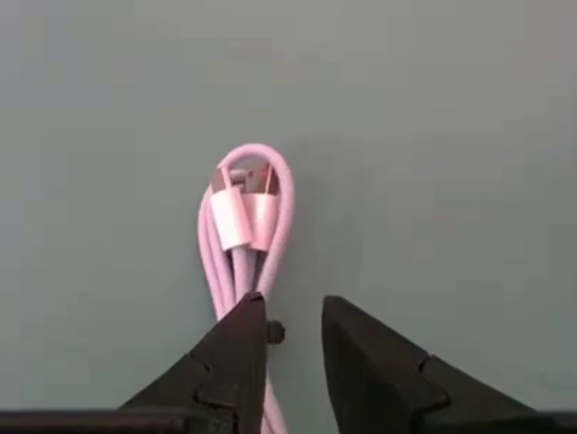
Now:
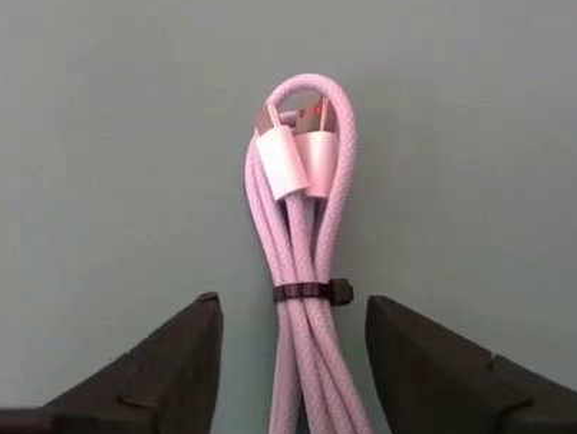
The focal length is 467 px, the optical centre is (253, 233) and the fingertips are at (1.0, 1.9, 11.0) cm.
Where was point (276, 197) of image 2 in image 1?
[223, 247]
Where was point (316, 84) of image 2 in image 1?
[263, 153]
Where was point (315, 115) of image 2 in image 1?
[261, 178]
